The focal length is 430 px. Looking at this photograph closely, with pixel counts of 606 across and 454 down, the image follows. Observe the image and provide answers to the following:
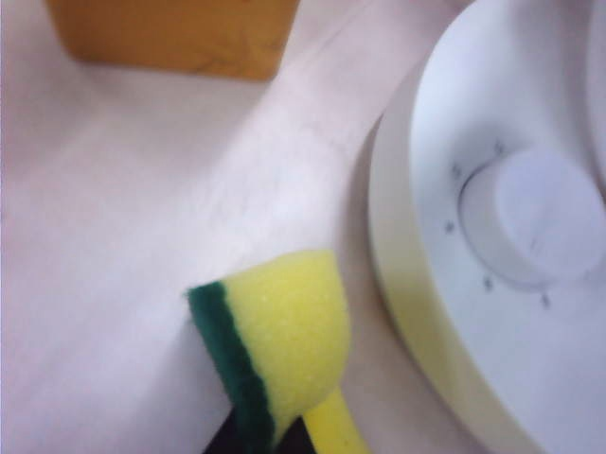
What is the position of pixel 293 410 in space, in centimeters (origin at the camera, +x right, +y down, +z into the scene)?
(-0.3, 3.4, 7.9)

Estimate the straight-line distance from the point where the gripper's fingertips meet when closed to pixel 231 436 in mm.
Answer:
18

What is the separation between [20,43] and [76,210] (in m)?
0.068

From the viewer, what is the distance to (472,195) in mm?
123

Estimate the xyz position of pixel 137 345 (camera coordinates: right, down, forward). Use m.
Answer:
(-0.055, 0.039, 0.139)

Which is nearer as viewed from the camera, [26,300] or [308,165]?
[26,300]

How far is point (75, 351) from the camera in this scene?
13.4cm

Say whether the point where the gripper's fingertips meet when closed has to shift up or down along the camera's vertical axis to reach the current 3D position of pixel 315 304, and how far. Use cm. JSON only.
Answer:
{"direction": "up", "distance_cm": 2.1}

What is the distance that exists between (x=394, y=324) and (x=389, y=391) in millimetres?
23

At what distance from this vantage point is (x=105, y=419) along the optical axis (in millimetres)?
131

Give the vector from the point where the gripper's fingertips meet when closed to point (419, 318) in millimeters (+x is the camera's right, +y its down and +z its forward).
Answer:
(42, -9, 33)

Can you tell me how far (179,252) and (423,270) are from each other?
8.3cm

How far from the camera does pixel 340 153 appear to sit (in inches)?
7.00

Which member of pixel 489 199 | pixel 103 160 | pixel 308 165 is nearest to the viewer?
pixel 489 199

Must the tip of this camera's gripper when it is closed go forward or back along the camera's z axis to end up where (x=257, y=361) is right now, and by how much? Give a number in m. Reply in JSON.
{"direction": "back", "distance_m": 0.019}

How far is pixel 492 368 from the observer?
0.377 ft

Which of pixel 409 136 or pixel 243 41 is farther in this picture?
pixel 243 41

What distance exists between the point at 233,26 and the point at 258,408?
123mm

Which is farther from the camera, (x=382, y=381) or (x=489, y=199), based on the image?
(x=382, y=381)

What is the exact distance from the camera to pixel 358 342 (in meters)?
0.158

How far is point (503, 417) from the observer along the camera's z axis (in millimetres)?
117

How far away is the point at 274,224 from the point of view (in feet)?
0.531

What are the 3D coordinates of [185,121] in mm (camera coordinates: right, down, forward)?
(-47, -40, 164)

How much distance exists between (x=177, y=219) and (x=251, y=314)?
3.35 inches

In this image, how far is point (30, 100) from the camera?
152mm

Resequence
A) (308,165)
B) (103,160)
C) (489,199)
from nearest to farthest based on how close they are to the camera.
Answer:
1. (489,199)
2. (103,160)
3. (308,165)

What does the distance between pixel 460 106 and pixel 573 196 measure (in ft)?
0.137
